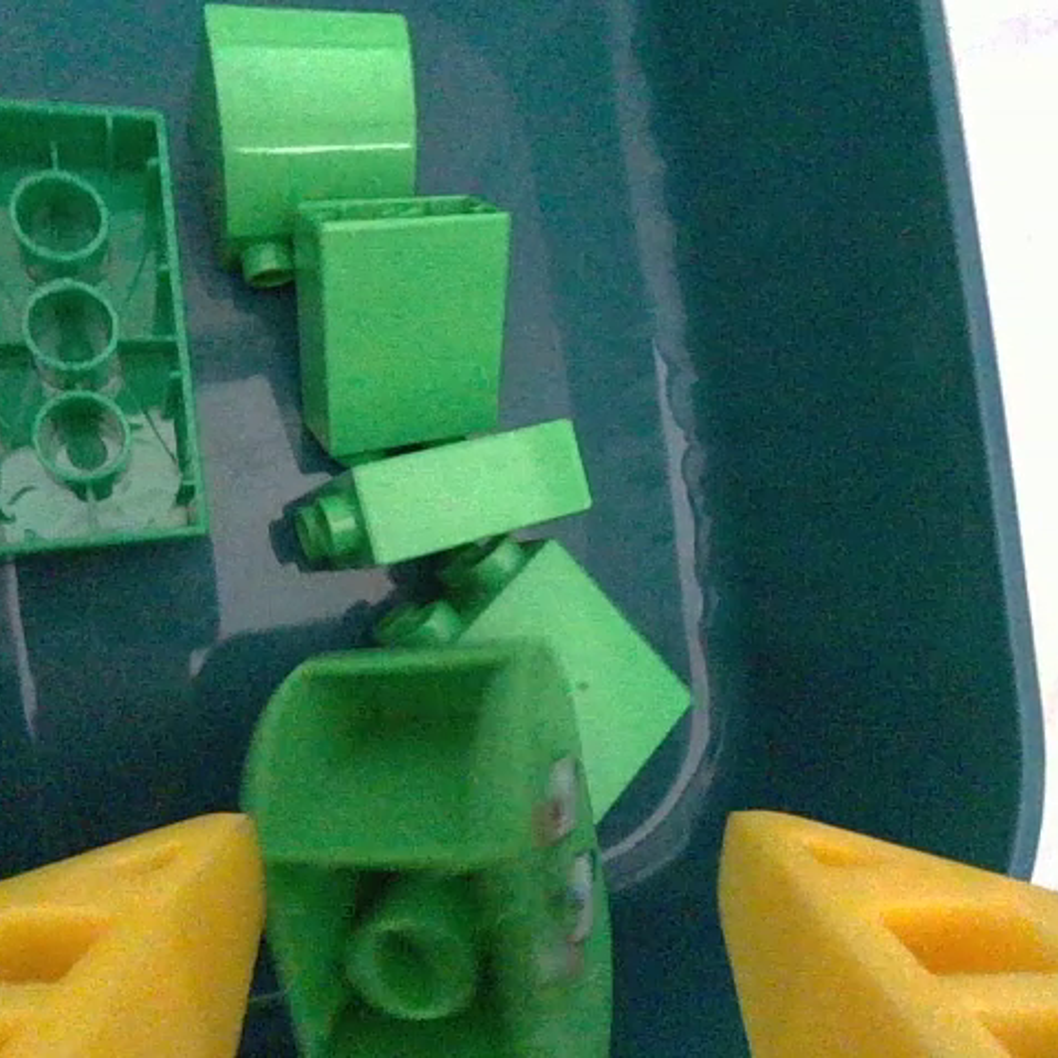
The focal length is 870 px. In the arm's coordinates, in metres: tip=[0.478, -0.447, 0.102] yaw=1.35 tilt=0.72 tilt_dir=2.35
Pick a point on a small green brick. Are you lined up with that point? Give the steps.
Small green brick: at (400, 276)
Spot straight below the gripper: (490, 859)
Error right in the picture ≈ 0.002 m
Error up in the picture ≈ 0.079 m
Picture right, in the arm's axes = (cos(yaw), sin(yaw)) = (cos(1.35), sin(1.35)) = (0.219, 0.976)
Picture up, in the arm's axes = (-sin(yaw), cos(yaw)) = (-0.976, 0.219)
Move = error right × picture right + error up × picture up = 0.002 × (0.219, 0.976) + 0.079 × (-0.976, 0.219) = (-0.077, 0.019) m
New position = tip + move = (0.478, -0.447) + (-0.077, 0.019) = (0.401, -0.428) m
Length of the move = √((-0.077)² + 0.019²) = 0.079 m
Lined up (within 0.02 m)? 0.079 ≥ 0.02, so no
